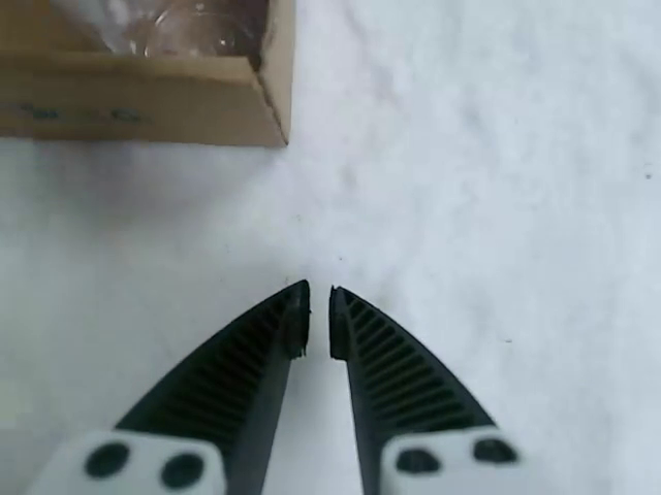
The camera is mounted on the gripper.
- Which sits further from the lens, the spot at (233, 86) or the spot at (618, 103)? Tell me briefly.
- The more distant is the spot at (618, 103).
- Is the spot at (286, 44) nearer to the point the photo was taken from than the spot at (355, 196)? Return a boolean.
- true
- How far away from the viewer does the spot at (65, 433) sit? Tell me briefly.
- The spot at (65, 433) sits about 0.141 metres away.
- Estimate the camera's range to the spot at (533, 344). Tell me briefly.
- Its depth is about 0.139 metres.
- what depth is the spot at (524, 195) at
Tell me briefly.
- 0.144 metres.
